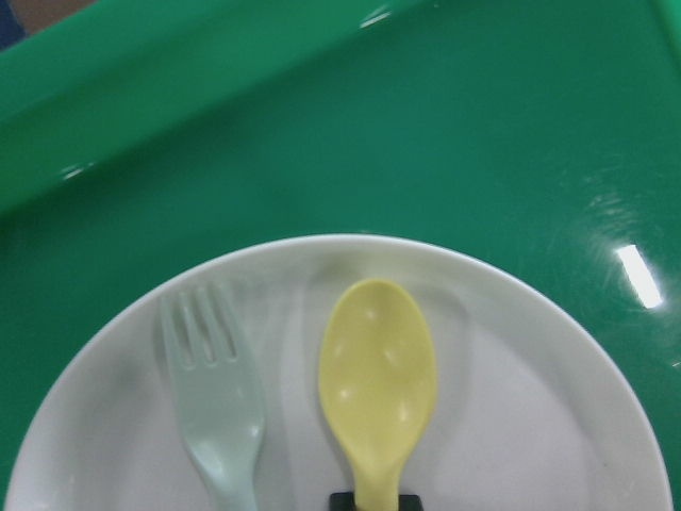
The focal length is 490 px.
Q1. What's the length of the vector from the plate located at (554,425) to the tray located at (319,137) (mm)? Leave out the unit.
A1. 116

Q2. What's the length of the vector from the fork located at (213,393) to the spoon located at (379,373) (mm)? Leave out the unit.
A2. 52

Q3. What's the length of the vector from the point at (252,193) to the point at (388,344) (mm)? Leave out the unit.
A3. 64

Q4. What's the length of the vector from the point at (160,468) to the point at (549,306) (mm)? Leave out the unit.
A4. 132

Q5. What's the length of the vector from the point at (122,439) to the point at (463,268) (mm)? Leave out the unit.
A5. 120

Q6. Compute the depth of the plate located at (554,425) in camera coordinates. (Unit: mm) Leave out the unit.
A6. 152

